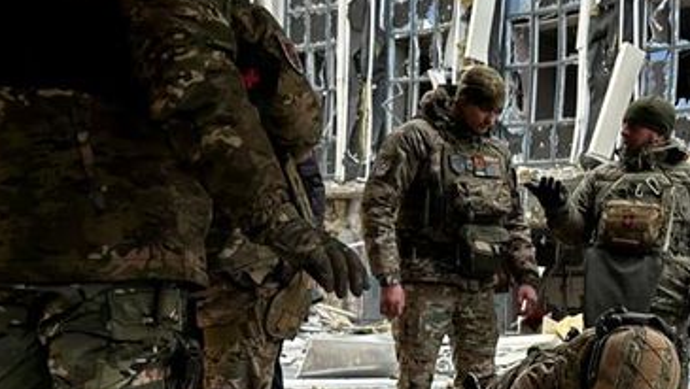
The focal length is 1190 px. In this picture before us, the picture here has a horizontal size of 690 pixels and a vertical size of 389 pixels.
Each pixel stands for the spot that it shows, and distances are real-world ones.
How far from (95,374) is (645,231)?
11.1 feet

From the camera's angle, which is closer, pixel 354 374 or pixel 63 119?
pixel 63 119

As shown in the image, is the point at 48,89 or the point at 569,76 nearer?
the point at 48,89

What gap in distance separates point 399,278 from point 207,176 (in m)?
2.88

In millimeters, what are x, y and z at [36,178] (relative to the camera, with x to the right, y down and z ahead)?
(-625, -30, 2547)

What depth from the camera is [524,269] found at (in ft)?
18.0

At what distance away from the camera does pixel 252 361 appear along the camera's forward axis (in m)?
3.84

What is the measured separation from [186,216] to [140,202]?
0.11 metres

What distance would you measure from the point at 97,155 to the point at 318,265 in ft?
1.71

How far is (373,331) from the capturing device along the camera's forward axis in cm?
2190

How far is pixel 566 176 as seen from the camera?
20499mm

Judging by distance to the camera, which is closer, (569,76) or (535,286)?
(535,286)

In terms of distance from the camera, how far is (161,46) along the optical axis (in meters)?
2.43

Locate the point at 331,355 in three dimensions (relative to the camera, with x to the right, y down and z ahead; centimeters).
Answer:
(-16, 200, 1479)

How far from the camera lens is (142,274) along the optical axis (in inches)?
100.0

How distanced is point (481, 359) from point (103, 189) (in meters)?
3.17

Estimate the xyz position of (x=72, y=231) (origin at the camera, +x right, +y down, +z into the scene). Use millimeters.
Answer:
(-549, 77, 2514)

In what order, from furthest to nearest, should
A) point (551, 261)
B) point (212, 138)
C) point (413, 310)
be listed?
point (551, 261)
point (413, 310)
point (212, 138)

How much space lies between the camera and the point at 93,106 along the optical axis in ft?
8.44

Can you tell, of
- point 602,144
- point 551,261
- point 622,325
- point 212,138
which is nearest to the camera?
point 212,138

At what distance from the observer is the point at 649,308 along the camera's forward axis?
17.6 ft

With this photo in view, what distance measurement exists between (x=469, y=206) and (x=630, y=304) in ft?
2.85

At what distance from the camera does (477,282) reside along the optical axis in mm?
5368
